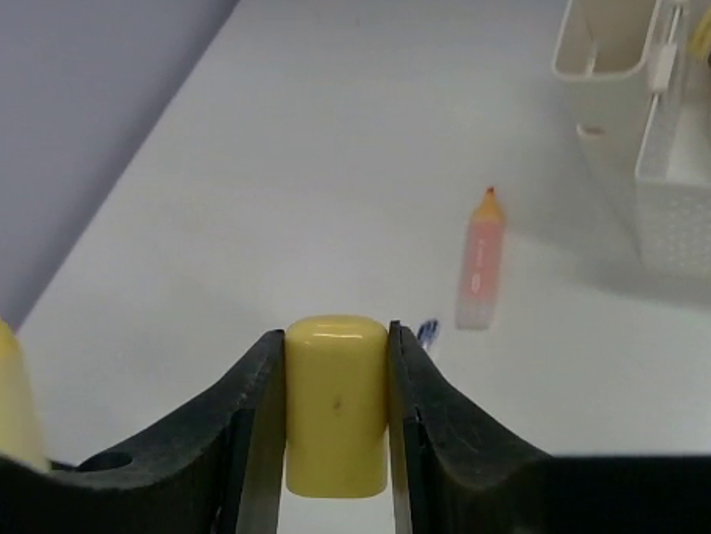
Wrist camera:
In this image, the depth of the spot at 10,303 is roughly 615 millimetres.
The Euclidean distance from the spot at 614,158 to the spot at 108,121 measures 513 millimetres.
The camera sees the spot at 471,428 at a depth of 87 millimetres.
